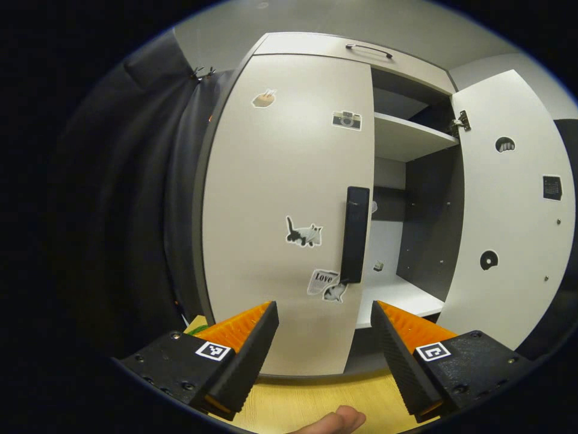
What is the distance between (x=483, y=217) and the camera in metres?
0.210

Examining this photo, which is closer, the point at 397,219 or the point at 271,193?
the point at 271,193

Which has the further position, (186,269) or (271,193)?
(186,269)

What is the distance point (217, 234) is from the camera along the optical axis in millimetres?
263

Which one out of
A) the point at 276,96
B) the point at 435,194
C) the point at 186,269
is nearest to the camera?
the point at 276,96

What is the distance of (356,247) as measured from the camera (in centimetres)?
22.7

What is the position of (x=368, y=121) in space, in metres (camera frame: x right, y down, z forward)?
(0.117, -0.173, 0.250)

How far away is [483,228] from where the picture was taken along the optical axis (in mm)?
209

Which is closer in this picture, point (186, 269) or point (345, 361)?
point (345, 361)

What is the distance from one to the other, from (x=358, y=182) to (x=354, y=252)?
0.363 feet

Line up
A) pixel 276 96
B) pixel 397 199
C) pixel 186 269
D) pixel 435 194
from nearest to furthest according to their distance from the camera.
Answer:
pixel 276 96
pixel 435 194
pixel 397 199
pixel 186 269

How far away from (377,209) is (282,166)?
417 millimetres

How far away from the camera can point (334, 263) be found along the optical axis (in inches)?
10.35

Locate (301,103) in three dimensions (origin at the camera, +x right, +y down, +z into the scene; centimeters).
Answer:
(1.0, -19.9, 25.1)

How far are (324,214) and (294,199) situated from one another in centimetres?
4.8

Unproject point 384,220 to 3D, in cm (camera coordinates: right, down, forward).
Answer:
(30.1, 1.4, 55.6)

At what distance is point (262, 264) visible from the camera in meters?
0.266

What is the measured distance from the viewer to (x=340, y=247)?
26.1cm

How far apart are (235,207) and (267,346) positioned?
201 mm

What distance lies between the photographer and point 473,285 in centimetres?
21.2

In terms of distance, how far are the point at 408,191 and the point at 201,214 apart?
57.7 centimetres

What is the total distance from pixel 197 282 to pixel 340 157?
0.999 feet

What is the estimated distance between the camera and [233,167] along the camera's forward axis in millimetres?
257
